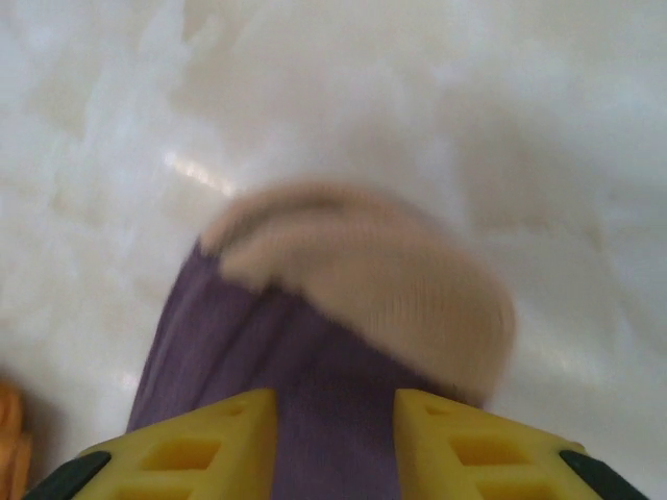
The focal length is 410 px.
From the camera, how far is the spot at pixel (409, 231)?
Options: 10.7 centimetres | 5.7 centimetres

10.7 centimetres

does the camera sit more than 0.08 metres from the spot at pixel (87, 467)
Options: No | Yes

No

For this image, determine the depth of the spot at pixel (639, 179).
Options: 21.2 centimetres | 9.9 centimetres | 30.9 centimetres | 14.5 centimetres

9.9 centimetres

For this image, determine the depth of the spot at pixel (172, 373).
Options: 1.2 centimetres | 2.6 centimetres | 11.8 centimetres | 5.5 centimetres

11.8 centimetres

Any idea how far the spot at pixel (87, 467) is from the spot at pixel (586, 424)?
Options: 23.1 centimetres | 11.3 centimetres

11.3 centimetres

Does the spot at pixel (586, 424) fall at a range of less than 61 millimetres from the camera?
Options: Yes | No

No

